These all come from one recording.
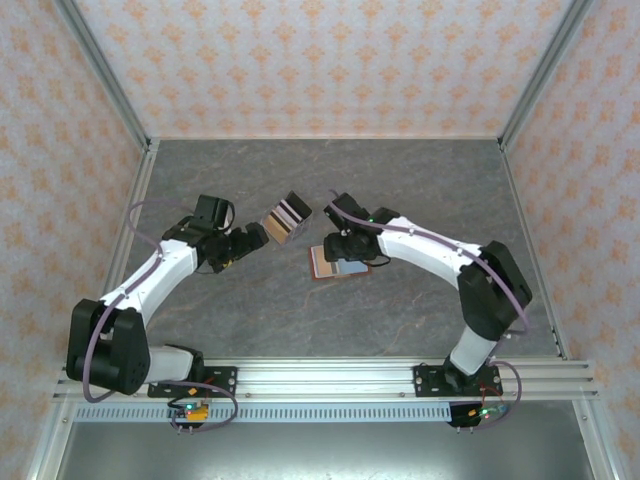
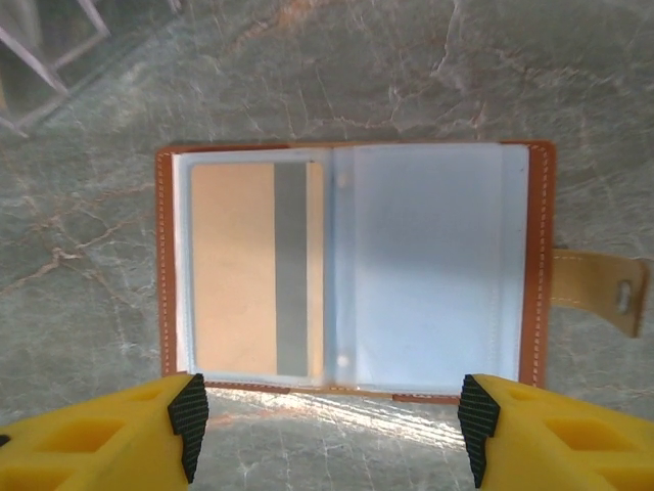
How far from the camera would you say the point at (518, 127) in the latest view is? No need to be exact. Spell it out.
fifteen centimetres
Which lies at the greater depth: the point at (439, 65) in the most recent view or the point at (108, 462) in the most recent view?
the point at (439, 65) in the most recent view
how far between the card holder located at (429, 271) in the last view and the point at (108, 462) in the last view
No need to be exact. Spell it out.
twelve centimetres
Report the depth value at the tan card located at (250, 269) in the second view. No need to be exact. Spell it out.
sixteen centimetres
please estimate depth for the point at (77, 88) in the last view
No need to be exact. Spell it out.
eighteen centimetres
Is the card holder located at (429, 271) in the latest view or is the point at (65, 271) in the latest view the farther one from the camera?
the point at (65, 271) in the latest view
